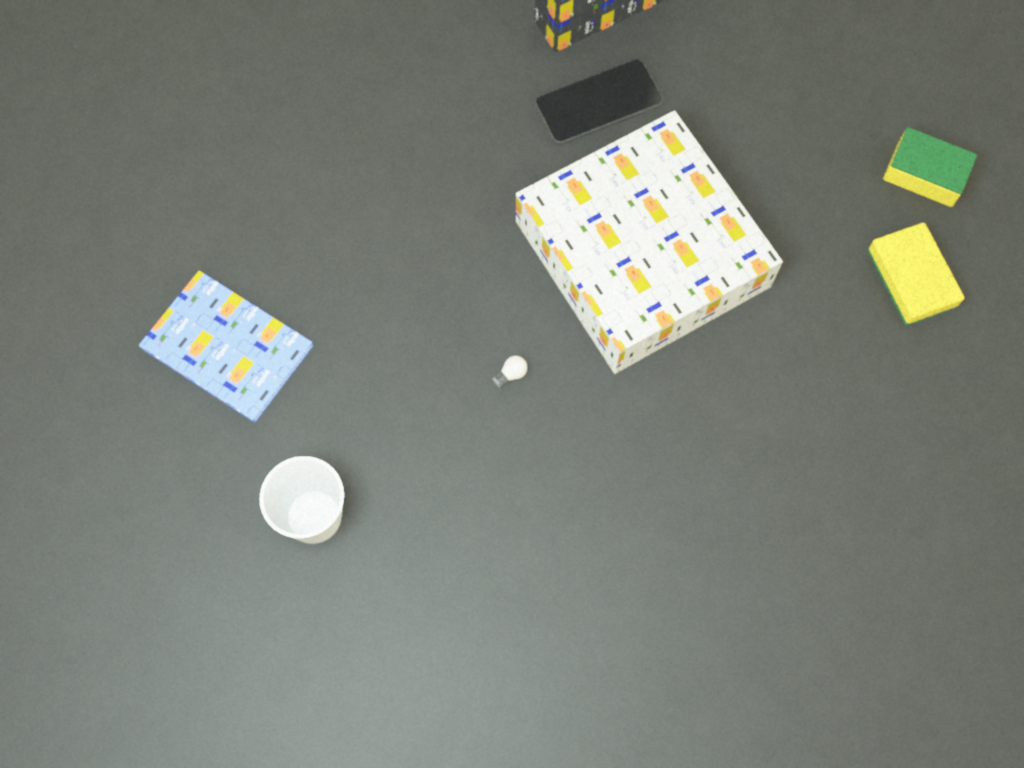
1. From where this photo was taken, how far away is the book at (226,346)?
1.56 m
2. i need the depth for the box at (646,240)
1.54 m
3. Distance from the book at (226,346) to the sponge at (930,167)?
0.90 m
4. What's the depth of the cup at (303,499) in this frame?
1.51 m
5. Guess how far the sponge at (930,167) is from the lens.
1.61 m
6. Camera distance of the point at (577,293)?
1.53 m
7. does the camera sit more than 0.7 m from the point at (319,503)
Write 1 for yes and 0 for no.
1
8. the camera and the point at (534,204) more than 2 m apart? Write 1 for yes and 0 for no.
0
